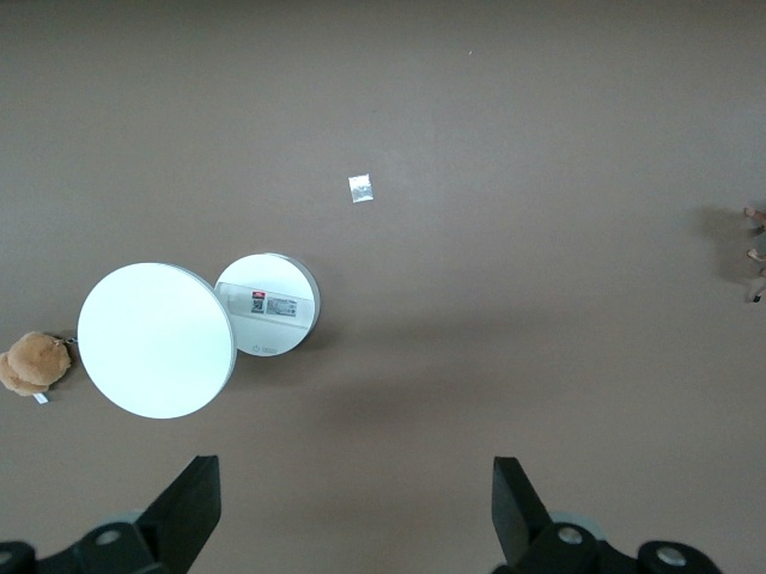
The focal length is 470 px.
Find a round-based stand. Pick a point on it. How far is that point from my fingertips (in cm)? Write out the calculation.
Where the fingertips would meet: pixel (357, 467), depth: about 16.4 cm
Round-based stand: pixel (267, 292), depth: about 52.5 cm
Ahead = object depth - fingertip depth = 52.5 - 16.4 = 36.1 cm
Right of the fingertips: about -12.4 cm
Down from the fingertips: about -6.2 cm
Total distance = sqrt(ahead^2 + right^2 + down^2) = sqrt(36.1^2 + (-12.4)^2 + (-6.2)^2) = 38.7 cm
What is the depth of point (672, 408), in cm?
56.5
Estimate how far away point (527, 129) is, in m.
0.527
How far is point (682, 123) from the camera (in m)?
0.523
